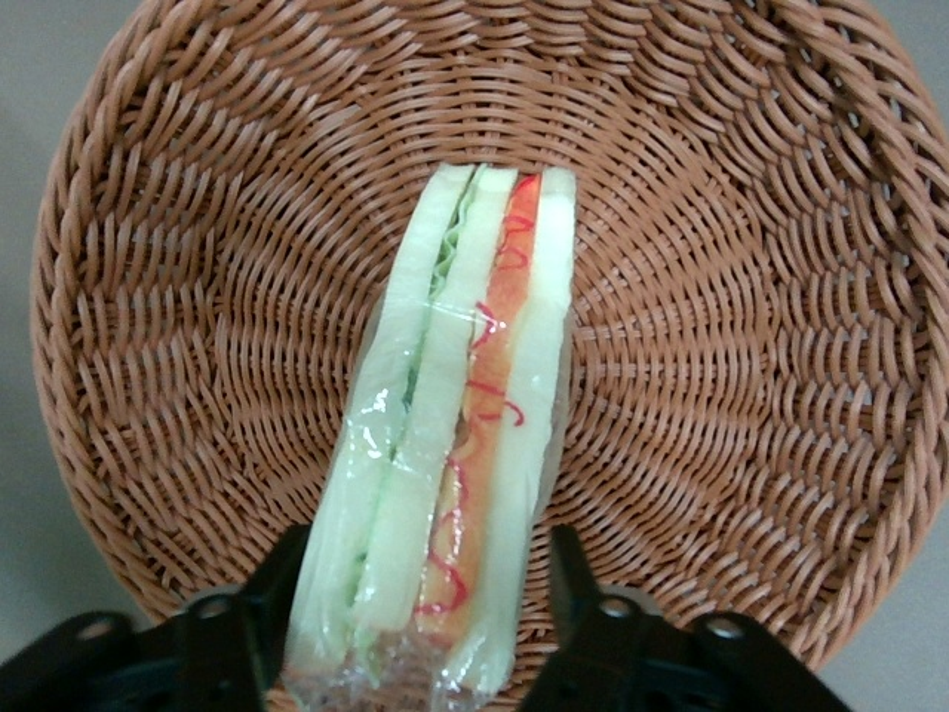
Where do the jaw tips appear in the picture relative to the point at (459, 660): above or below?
Above.
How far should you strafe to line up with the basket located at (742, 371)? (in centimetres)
10.9 centimeters right.
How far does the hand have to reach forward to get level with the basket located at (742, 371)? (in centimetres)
Approximately 5.3 centimeters.
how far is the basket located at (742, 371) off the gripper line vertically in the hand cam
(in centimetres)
4.1 centimeters up.
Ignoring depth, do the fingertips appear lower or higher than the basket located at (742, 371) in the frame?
Lower.
